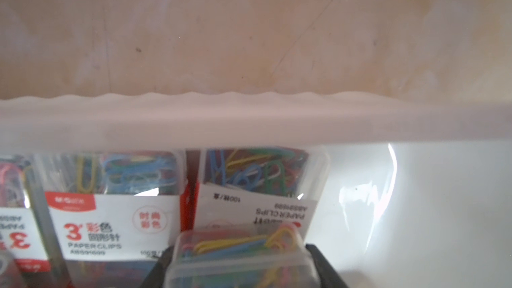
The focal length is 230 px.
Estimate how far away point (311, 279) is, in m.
0.07
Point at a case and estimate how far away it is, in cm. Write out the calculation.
Position in the image: (242, 283)
Edges: (164, 281), (319, 282)
Size in the image = sqrt((319 - 164)**2 + (282 - 281)**2) = 155 px
Physical size ~ 4.9 cm
Distance = focal length * physical size / size in the image = 230 * 4.9 / 155 = 7.3 cm
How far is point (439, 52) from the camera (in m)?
0.10
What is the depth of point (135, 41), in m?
0.09
